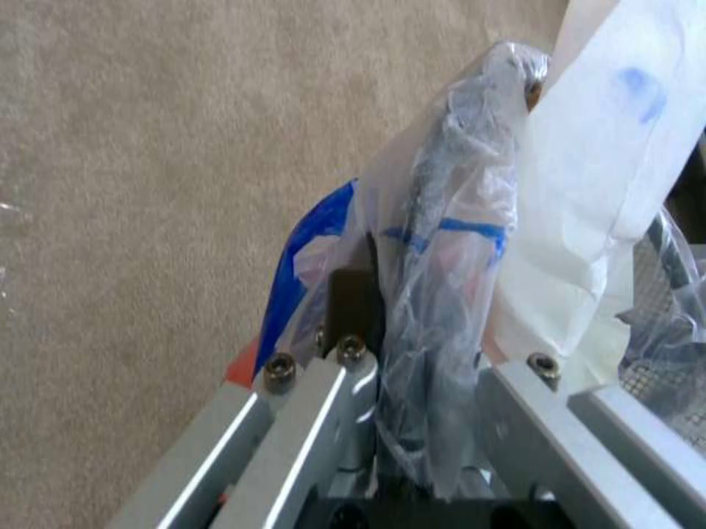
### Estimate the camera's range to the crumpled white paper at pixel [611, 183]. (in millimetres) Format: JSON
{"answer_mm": 114}

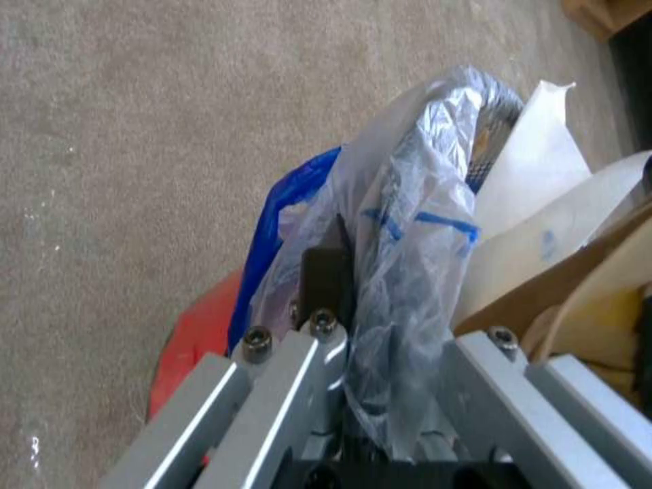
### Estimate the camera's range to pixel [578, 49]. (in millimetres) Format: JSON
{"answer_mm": 1408}

